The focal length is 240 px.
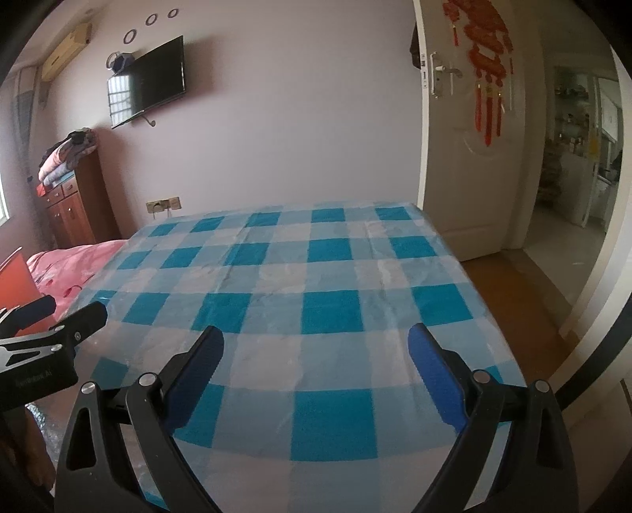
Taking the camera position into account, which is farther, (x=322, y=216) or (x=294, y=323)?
(x=322, y=216)

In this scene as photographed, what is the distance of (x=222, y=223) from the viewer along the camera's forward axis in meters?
0.415

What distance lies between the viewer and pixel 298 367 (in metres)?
0.179

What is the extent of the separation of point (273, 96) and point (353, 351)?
1365 millimetres

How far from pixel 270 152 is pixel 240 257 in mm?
1167

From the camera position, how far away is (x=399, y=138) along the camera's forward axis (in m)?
1.196

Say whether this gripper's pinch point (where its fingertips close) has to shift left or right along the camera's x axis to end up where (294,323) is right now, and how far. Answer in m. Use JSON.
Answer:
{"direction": "left", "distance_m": 0.023}

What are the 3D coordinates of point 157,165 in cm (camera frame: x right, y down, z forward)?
(-111.5, -66.0, 132.0)

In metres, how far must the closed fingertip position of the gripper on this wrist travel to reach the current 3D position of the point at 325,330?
0.084

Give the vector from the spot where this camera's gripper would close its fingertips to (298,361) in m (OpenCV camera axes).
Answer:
(-0.017, 0.044, 0.055)

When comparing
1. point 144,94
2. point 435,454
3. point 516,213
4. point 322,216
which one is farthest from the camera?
point 516,213

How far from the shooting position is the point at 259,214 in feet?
1.421

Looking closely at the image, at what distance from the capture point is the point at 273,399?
15.6 centimetres

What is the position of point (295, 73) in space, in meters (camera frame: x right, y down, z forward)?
(-0.125, -1.011, 1.018)

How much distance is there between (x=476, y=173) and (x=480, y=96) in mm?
394

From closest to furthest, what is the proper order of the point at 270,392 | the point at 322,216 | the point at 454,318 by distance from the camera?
1. the point at 270,392
2. the point at 454,318
3. the point at 322,216

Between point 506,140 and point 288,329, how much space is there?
140.2 centimetres

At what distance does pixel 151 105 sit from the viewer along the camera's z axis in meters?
1.002

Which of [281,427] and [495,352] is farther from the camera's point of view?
[495,352]

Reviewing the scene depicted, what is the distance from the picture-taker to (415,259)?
28.8cm

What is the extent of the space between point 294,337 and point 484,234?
4.681ft

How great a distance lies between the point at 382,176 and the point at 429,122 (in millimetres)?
561

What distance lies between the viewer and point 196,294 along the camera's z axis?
258 millimetres

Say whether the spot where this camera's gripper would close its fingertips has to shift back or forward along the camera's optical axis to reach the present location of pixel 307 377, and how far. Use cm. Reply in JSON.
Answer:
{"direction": "forward", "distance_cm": 4.2}

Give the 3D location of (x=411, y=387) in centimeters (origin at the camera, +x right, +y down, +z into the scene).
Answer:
(6.9, 9.4, 15.4)

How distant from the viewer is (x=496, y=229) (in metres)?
1.196

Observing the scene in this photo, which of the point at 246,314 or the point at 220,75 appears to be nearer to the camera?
the point at 246,314
